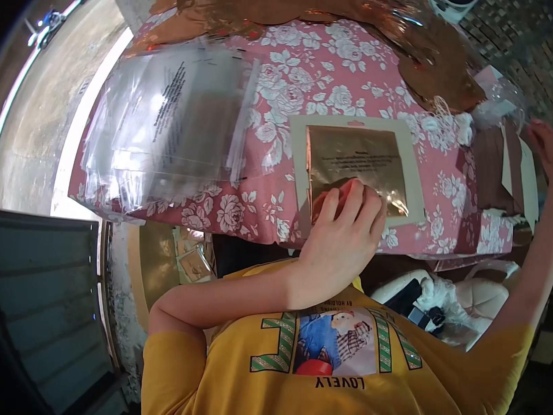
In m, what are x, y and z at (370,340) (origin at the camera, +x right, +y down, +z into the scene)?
(0.096, 0.144, 0.178)

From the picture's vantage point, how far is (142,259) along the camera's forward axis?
0.71 meters

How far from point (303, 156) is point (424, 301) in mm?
695

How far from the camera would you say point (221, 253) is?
3.847 ft

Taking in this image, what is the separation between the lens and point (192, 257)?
1.00 meters

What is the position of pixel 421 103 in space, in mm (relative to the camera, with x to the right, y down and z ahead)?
(262, -192, 288)

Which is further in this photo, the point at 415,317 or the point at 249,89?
the point at 415,317

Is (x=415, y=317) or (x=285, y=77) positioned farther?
(x=415, y=317)

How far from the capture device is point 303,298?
0.682ft

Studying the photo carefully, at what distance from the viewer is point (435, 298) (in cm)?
55.6

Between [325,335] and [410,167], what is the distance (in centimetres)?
26.2

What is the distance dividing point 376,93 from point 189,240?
0.99 meters

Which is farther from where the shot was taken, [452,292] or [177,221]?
[452,292]

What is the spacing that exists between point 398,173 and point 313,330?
234 millimetres

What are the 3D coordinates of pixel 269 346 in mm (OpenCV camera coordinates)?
(-9, 130, 169)

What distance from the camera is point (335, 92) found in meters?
0.28

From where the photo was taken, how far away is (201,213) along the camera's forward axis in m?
0.26

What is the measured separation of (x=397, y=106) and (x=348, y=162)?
0.15m

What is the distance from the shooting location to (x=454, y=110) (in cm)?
27.7

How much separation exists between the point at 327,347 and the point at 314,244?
0.369ft

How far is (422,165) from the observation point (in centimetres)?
27.6
